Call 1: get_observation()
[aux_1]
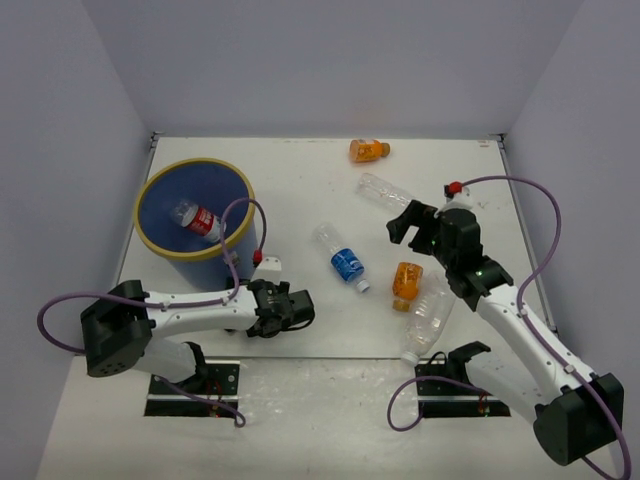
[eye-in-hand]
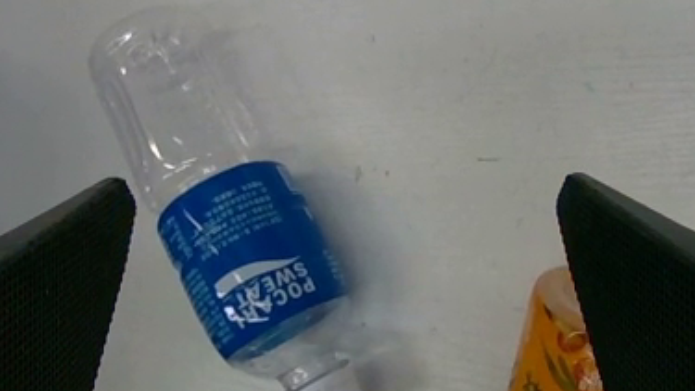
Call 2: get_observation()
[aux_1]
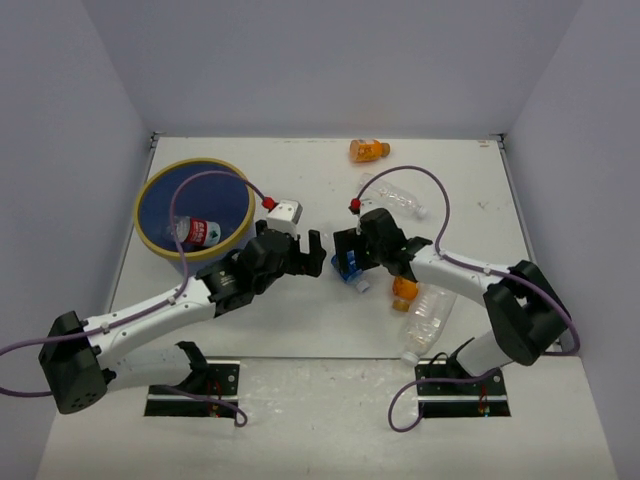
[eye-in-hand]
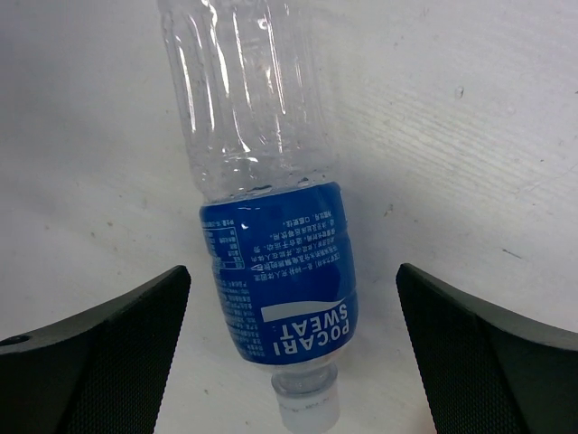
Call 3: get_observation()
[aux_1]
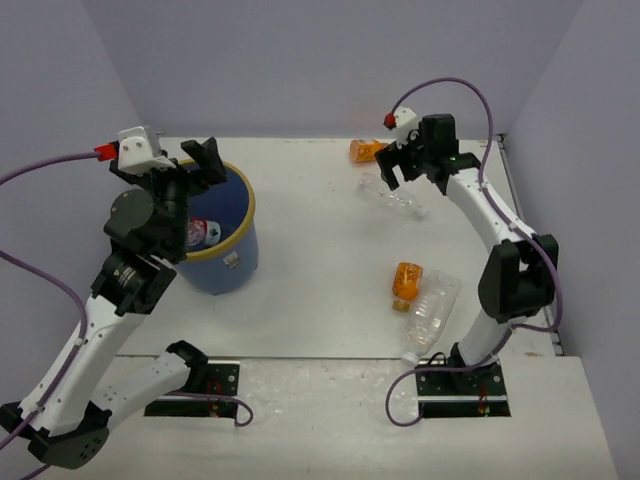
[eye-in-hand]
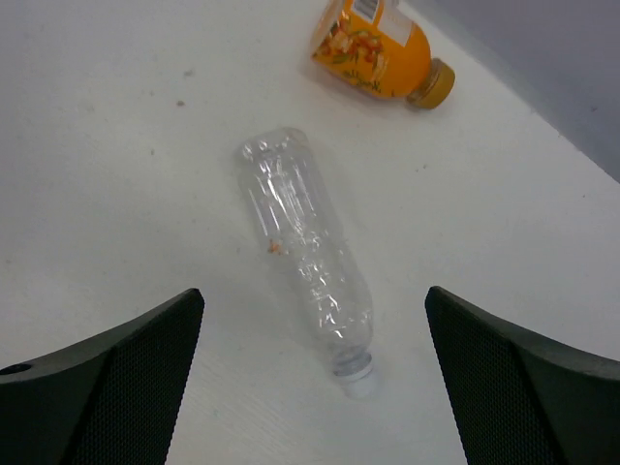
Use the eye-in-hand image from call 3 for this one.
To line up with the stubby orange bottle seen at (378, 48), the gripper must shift right.
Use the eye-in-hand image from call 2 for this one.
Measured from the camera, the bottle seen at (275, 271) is 14 cm away.
